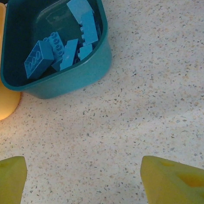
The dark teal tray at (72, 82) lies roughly 14.3 centimetres from the fingertips.
